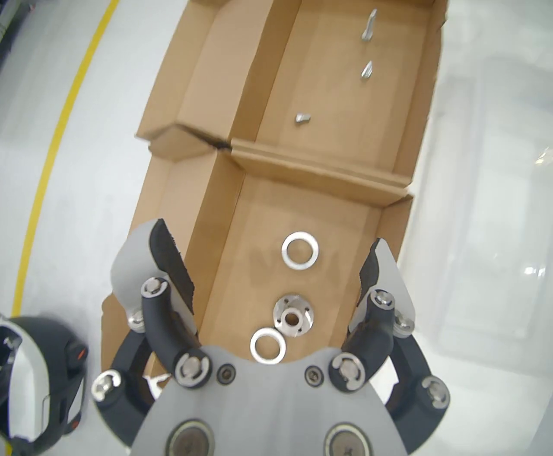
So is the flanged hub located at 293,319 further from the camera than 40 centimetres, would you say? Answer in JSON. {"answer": false}
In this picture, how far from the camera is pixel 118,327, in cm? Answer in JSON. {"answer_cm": 33.6}
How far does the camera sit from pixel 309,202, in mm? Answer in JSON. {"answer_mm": 292}
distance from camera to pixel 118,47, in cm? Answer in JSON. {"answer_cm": 127.5}
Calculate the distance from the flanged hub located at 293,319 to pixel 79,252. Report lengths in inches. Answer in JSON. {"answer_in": 60.5}
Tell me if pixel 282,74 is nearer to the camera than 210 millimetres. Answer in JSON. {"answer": false}
